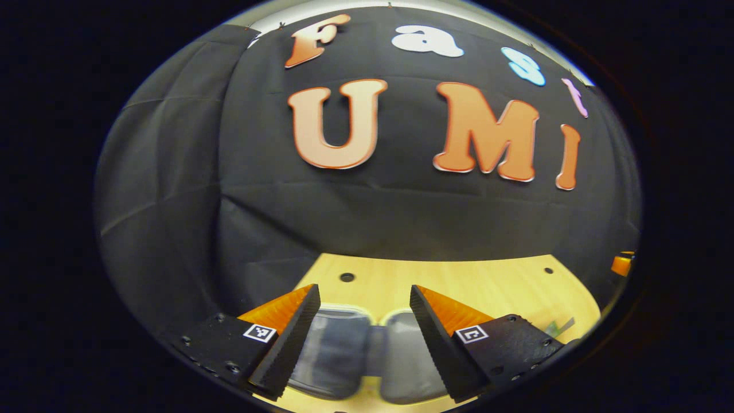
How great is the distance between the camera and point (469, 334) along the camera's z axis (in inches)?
2.30

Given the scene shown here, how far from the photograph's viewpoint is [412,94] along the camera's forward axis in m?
0.380

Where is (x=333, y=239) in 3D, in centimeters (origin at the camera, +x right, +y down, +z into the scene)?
(-12.1, 12.6, 66.4)

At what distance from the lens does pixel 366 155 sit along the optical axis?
1.612 ft

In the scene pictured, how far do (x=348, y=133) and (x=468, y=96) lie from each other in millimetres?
359

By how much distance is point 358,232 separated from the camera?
638mm

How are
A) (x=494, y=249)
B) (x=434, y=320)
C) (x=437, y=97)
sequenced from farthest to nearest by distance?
(x=494, y=249), (x=437, y=97), (x=434, y=320)

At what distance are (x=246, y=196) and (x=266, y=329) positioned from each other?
682 mm

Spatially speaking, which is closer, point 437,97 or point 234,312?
point 437,97

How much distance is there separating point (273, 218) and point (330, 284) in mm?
348

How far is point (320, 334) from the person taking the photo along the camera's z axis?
1.042ft

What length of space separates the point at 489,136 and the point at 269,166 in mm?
689

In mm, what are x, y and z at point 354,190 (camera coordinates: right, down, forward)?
(-37, -68, 560)

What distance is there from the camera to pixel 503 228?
0.500 m

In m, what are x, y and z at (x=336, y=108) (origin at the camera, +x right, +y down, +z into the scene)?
(-0.084, -0.323, 0.441)

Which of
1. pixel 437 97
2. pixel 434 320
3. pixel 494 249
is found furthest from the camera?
pixel 494 249

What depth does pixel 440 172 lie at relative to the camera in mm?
484

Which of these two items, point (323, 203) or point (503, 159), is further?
point (323, 203)

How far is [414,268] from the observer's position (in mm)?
636

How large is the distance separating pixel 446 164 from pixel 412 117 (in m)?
0.174

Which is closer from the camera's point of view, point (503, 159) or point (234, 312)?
point (503, 159)

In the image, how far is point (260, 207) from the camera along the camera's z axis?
616mm

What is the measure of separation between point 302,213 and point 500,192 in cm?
67.0
